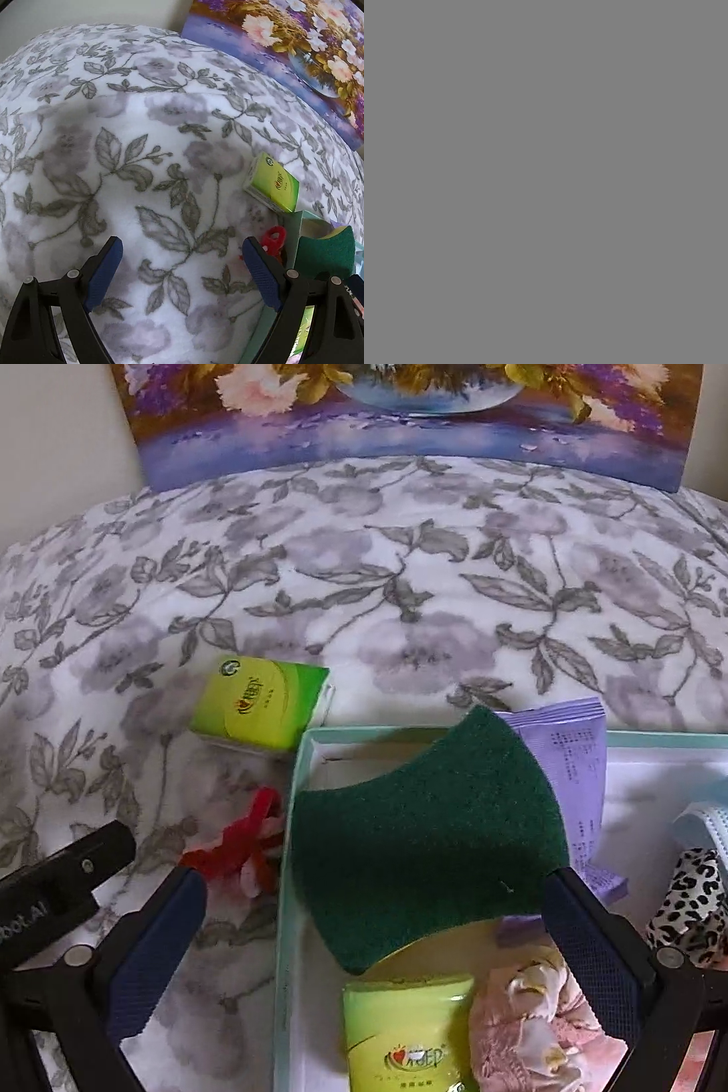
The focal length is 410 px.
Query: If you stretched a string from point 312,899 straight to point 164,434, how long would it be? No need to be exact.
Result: Roughly 46 cm
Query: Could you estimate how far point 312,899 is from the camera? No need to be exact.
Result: Roughly 15 cm
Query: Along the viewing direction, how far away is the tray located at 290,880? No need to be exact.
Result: Roughly 15 cm
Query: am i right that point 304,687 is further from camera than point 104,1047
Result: Yes
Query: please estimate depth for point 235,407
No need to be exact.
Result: Roughly 30 cm
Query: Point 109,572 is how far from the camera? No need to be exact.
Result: Roughly 31 cm
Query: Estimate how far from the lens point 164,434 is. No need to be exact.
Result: Roughly 32 cm
